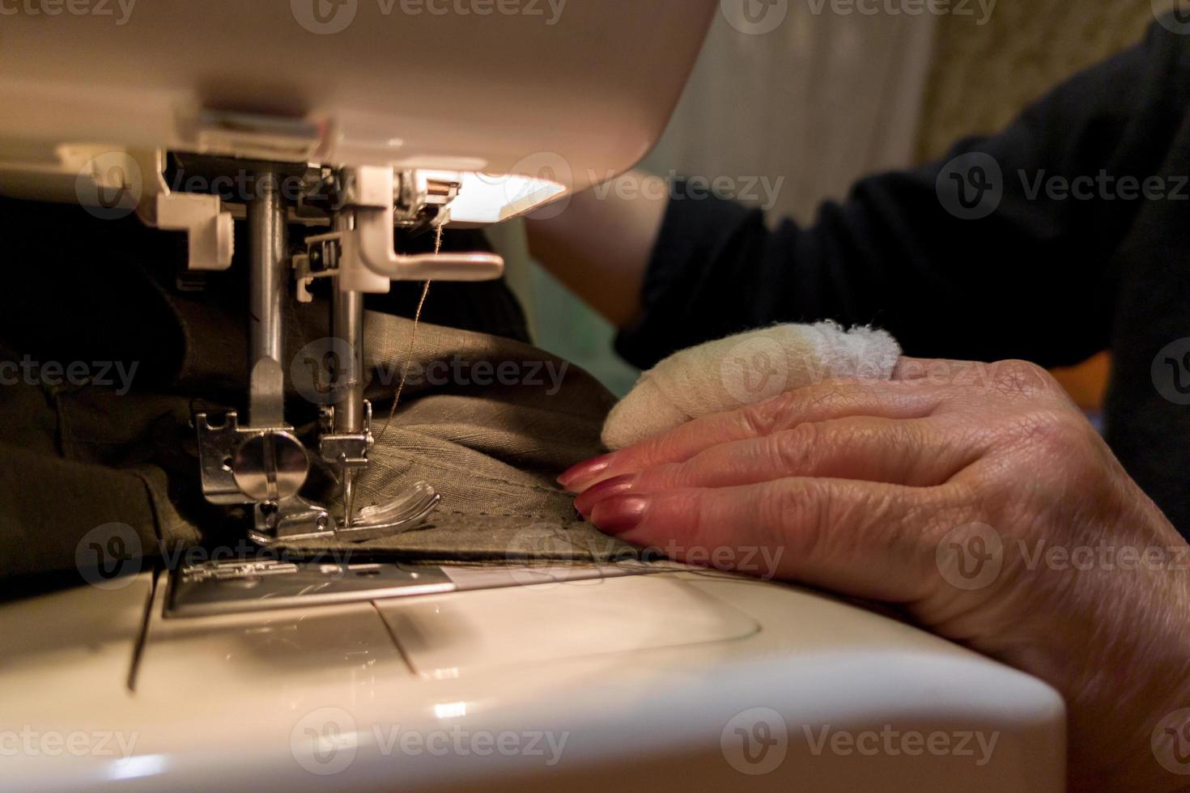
* **the presser foot maximum length:** 3.5 centimetres
* **camera range to the white gauze bandage:** 22.8 centimetres
* **sensor-to-presser foot distance:** 20.7 centimetres
